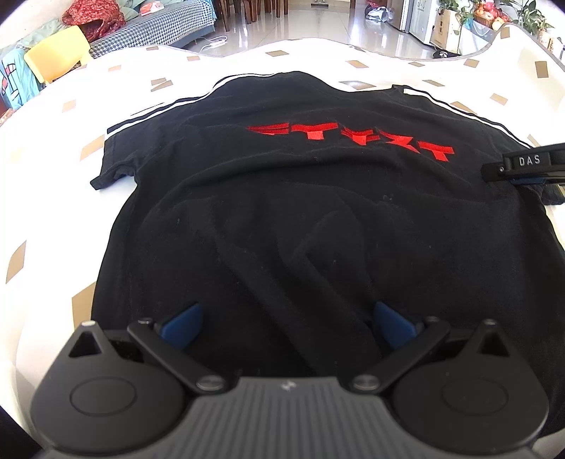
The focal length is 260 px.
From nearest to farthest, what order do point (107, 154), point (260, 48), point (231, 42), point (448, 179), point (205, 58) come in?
point (448, 179)
point (107, 154)
point (260, 48)
point (205, 58)
point (231, 42)

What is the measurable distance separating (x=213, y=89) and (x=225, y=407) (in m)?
0.387

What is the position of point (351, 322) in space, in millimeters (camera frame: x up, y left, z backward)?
(-41, -33, -131)

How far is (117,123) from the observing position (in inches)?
11.90

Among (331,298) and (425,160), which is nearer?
(331,298)

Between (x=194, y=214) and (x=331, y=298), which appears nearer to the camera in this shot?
(x=331, y=298)

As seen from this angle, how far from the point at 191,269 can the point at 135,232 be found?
0.066 metres

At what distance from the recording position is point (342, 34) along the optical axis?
1.733 m

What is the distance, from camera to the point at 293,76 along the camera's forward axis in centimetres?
28.4

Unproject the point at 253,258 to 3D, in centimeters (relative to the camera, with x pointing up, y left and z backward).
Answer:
(-0.9, 2.1, -15.7)

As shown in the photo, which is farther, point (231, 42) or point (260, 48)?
point (231, 42)

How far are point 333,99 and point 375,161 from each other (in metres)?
0.115

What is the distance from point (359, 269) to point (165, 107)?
0.310m

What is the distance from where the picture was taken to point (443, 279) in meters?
0.151

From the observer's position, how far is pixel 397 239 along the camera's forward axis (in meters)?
0.167

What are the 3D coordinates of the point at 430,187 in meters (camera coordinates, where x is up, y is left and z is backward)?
(0.048, -0.122, -0.198)

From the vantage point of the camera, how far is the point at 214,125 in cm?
24.7

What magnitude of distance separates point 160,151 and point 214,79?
24.3 centimetres

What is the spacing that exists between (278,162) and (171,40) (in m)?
1.607

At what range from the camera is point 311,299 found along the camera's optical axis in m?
0.142

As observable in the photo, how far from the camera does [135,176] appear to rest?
206mm

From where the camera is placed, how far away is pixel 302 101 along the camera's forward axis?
268 mm

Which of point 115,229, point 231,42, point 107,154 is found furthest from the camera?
point 231,42
